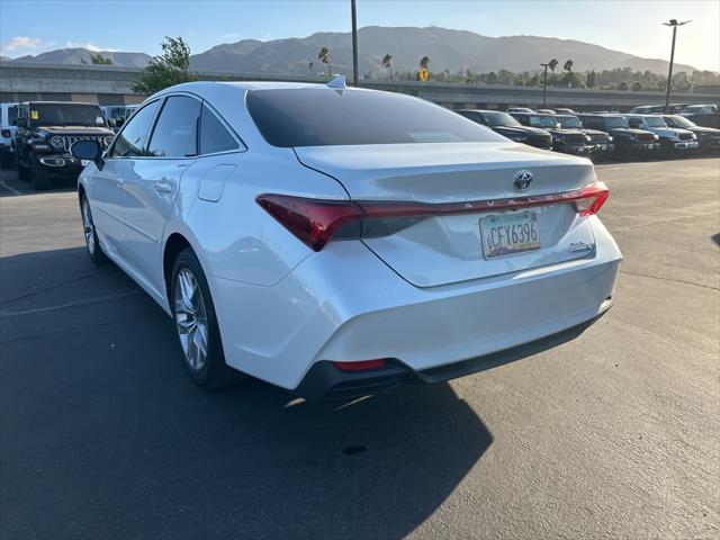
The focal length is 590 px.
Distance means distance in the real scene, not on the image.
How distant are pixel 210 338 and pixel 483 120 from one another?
58.0 ft

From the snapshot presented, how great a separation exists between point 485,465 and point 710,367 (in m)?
1.99

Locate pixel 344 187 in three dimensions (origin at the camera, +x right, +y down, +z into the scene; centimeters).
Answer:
(-6, -33, 232)

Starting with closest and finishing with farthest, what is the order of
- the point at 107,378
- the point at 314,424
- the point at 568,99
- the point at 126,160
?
the point at 314,424 < the point at 107,378 < the point at 126,160 < the point at 568,99

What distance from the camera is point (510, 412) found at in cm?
319

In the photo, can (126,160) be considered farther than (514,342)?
Yes

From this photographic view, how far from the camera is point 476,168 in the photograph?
8.34 feet

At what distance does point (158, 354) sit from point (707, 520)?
128 inches

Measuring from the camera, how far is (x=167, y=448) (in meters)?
2.88

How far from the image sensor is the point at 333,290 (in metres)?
2.24

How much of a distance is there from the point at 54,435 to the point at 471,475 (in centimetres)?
210

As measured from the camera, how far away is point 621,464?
108 inches

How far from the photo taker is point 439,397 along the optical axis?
3.36 m

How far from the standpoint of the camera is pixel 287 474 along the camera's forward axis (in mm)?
2668

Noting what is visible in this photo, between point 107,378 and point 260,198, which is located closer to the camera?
point 260,198

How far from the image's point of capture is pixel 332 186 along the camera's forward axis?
2.33 metres

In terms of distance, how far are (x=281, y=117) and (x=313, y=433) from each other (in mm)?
1672

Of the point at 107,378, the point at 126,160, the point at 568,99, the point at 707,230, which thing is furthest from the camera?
the point at 568,99

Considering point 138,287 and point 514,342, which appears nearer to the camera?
point 514,342

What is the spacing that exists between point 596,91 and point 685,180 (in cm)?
6715

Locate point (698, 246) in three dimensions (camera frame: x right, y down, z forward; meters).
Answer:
(4.12, -0.28, 7.12)

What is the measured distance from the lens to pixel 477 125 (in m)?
3.84

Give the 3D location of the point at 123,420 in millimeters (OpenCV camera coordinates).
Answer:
(-1272, 807, 3145)
